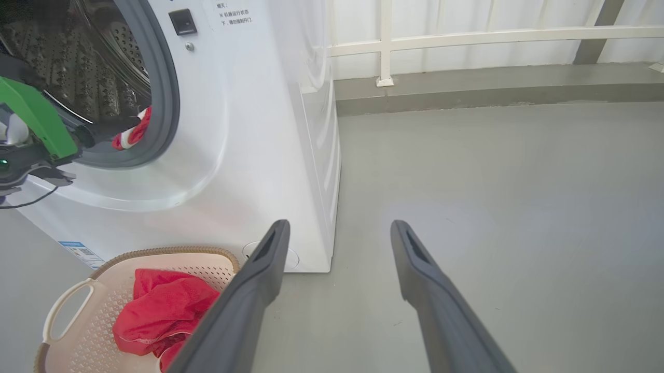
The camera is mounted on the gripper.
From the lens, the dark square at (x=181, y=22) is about 23.5 centimetres away.
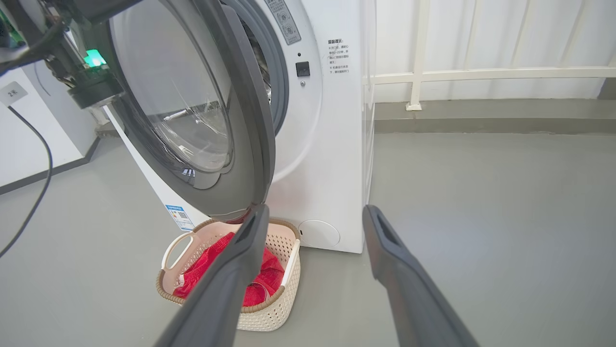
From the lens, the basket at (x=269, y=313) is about 38.9 centimetres away.
